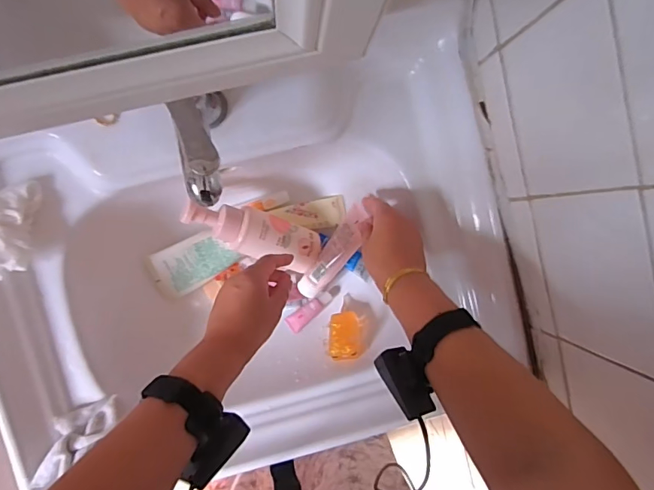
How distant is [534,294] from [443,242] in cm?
12.3

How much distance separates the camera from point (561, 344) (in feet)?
1.558

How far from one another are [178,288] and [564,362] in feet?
1.617

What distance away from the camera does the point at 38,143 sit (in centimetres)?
50.9

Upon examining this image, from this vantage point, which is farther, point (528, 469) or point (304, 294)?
point (304, 294)

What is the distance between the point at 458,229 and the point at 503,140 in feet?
0.386

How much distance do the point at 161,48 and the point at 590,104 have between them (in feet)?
1.037

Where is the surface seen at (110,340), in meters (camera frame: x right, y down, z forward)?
(-0.269, 0.119, 0.572)

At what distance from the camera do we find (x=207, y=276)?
0.652 meters

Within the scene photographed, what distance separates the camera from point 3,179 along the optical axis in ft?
1.743

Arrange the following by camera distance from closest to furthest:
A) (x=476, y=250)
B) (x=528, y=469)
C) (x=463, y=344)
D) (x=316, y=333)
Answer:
(x=528, y=469), (x=463, y=344), (x=476, y=250), (x=316, y=333)

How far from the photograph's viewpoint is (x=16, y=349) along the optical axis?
1.706ft

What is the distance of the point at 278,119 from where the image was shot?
0.519 m

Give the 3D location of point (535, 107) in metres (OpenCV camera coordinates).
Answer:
(0.196, -0.130, 0.426)

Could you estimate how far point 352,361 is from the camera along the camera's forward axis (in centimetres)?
59.0

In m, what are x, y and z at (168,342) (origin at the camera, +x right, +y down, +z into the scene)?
(-0.214, 0.132, 0.623)

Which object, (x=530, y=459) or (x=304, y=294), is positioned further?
(x=304, y=294)

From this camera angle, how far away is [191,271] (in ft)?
2.113

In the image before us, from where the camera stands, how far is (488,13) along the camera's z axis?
1.530 feet

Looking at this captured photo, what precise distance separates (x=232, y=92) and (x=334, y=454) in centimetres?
57.0

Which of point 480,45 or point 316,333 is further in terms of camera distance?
point 316,333

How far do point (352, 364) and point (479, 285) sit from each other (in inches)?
7.47

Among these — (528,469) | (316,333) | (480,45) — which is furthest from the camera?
(316,333)
